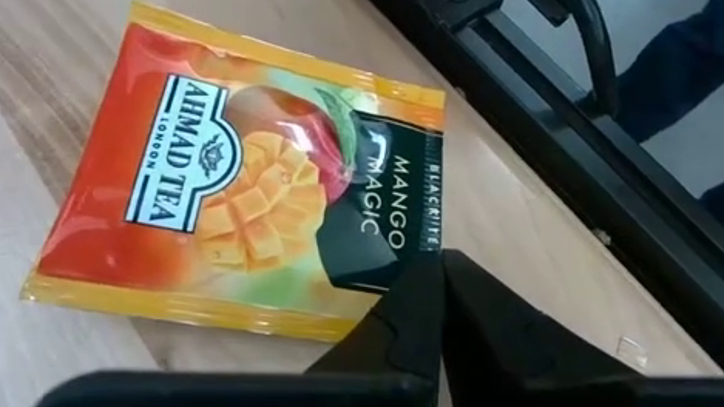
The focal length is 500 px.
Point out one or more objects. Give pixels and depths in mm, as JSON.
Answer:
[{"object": "orange sachet", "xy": [243, 193], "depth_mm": 104}]

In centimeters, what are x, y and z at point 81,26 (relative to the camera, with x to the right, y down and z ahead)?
(-6.8, -4.3, 12.3)

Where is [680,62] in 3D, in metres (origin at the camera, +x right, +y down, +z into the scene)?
(0.514, -0.228, 0.762)

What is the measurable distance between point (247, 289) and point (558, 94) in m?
0.093

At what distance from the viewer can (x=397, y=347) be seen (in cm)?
6.3

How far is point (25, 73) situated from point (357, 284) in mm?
90

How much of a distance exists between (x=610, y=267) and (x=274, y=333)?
0.078 m

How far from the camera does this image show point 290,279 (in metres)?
0.102

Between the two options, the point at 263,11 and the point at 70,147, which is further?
the point at 263,11

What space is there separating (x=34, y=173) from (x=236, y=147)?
4.2cm

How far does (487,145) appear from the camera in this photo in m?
0.124

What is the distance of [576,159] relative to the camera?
0.124 metres

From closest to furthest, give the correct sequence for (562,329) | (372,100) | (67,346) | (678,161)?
(562,329) → (67,346) → (372,100) → (678,161)

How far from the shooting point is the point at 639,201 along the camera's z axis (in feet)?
0.399

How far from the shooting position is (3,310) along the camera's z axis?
0.320 feet

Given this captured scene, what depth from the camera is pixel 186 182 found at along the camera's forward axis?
0.336 ft

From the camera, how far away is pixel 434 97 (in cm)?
12.2

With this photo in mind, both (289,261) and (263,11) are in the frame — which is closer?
(289,261)
